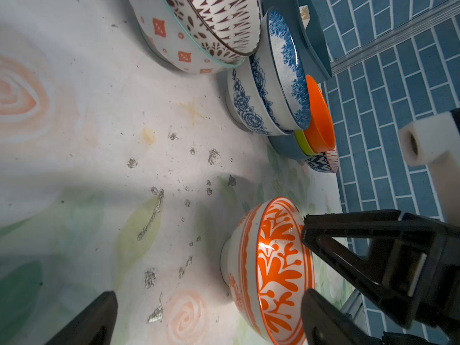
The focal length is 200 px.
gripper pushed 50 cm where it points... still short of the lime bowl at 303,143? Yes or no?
no
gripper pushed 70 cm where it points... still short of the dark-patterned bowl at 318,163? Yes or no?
no
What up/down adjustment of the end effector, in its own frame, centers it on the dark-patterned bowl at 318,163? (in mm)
49 mm down
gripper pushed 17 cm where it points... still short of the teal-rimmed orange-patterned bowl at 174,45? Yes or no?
no
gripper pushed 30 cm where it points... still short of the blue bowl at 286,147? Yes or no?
no
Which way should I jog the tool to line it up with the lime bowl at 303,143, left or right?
right
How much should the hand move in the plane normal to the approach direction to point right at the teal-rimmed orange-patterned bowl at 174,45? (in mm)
23 mm to the left / 105 mm up
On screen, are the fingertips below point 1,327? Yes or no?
no
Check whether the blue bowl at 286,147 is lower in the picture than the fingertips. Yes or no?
no
